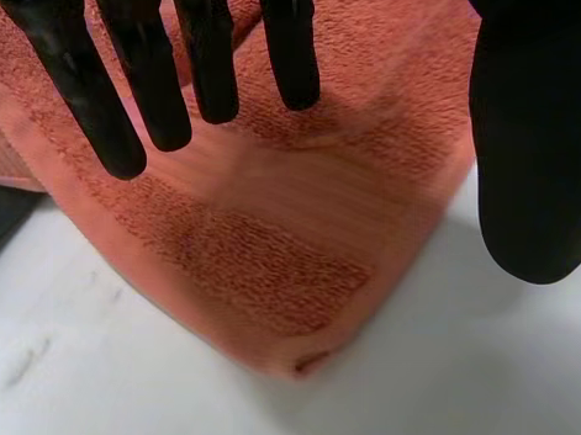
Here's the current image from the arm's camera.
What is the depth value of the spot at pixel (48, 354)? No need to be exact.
20 centimetres
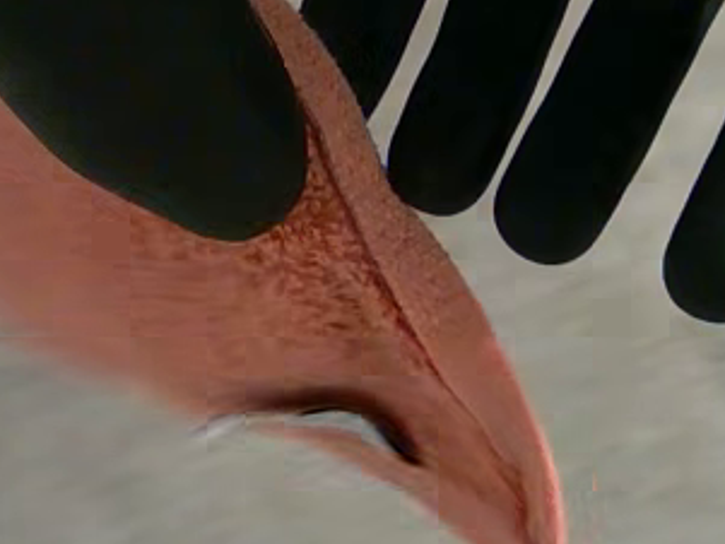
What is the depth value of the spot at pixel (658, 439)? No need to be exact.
57 centimetres
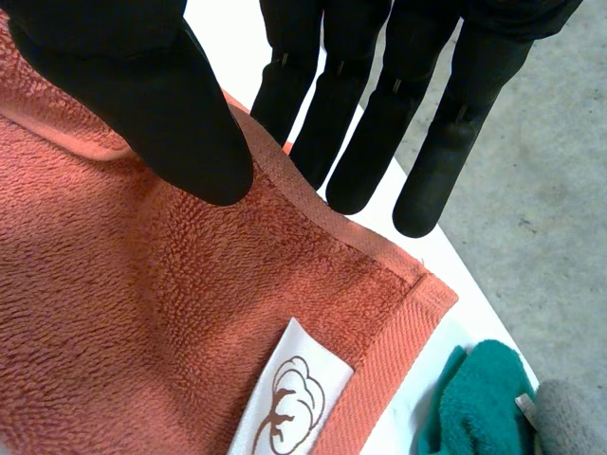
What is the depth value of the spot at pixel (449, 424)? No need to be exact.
23 centimetres
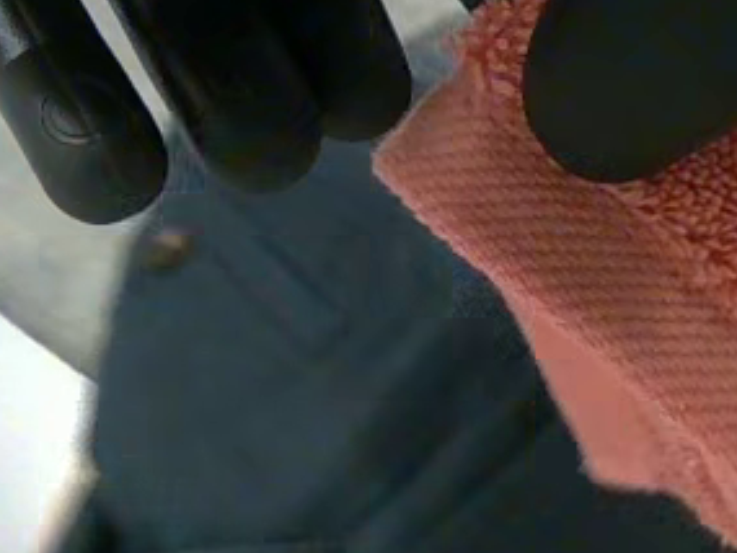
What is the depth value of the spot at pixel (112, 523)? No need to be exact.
27 centimetres
